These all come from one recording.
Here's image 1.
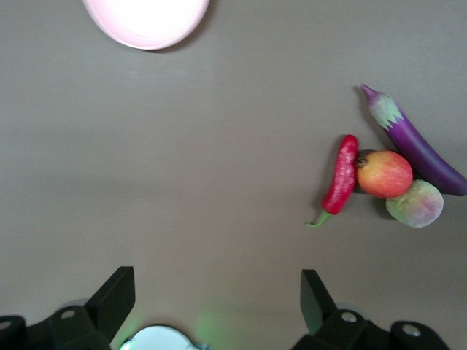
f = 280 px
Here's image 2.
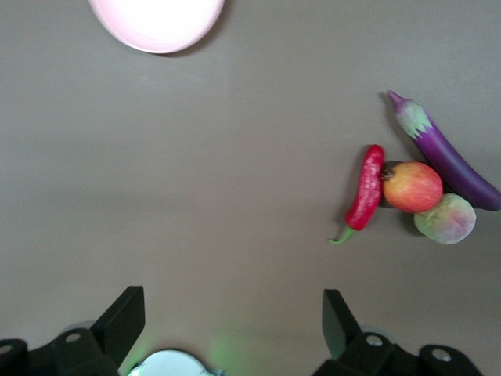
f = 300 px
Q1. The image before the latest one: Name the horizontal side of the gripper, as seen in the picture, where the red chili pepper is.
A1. Right.

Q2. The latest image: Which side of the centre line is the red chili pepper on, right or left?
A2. Right.

